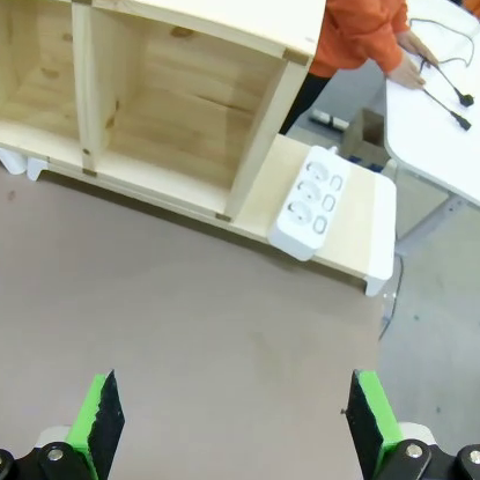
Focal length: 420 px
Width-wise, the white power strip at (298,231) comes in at 0.070 meters.
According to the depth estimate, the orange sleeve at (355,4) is 0.730 meters from the camera.
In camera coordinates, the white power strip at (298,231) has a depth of 0.531 meters.
